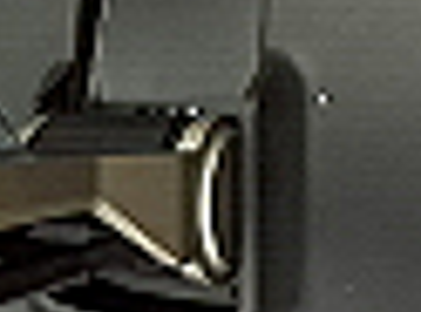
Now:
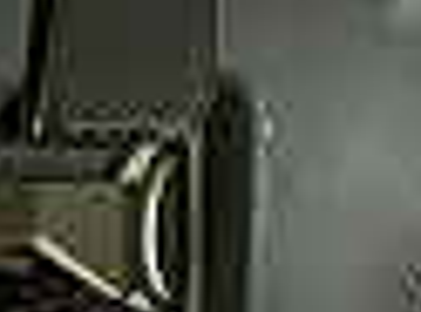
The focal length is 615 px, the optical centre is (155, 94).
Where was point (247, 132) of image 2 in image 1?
[301, 105]
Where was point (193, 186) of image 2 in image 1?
[247, 159]
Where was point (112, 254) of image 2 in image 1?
[168, 222]
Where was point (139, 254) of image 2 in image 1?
[193, 224]
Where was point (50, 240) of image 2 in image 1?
[110, 207]
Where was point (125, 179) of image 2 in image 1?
[180, 151]
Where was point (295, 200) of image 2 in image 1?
[350, 174]
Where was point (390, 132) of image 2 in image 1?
out of view
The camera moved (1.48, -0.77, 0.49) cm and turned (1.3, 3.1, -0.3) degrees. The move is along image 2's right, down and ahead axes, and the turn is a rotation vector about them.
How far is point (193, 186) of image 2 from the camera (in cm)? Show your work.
Match in image 1: (247, 159)
Lens distortion: small
Without the rotation = (247, 159) rotated by (-1.3, -3.1, 0.3) degrees = (213, 173)
Parallax in x = 213 - 193 = 20 px
Pixels from centre = 213 - 155 = 58 px
Depth = (focal length * move right - pixels from centre * move ahead) / parallax = (615 * 1.48 - 58 * 0.49) / 20 = (910.2 - 28.42) / 20 = 881.78 / 20 = 44.1 cm
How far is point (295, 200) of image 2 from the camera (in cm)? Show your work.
Match in image 1: (350, 174)
Lens distortion: small
Without the rotation = (350, 174) rotated by (-1.3, -3.1, 0.3) degrees = (314, 188)
Parallax in x = 314 - 295 = 19 px
Pixels from centre = 314 - 155 = 159 px
Depth = (focal length * move right - pixels from centre * move ahead) / parallax = (615 * 1.48 - 159 * 0.49) / 19 = (910.2 - 77.91) / 19 = 832.29 / 19 = 43.8 cm
